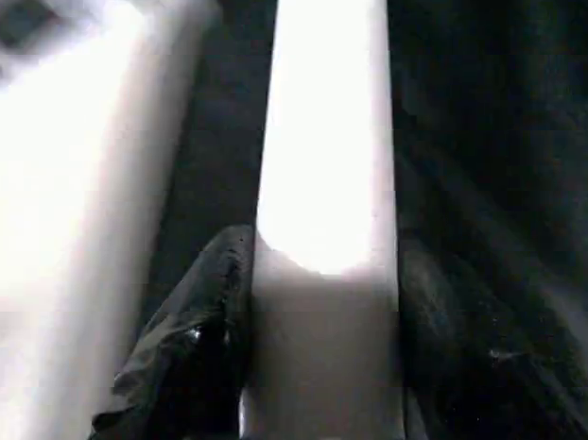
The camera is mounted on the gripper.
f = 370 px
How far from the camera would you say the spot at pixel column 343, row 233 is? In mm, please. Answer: Approximately 101 millimetres.
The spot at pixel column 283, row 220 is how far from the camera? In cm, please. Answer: Approximately 10.3 centimetres.
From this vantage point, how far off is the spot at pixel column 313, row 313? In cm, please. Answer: Approximately 9.3 centimetres.
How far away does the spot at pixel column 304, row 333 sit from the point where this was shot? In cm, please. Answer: Approximately 9.2 centimetres.
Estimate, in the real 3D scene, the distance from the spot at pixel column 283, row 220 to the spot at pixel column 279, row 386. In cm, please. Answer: Approximately 4.3 centimetres.
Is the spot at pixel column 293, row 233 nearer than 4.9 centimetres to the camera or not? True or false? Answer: False.
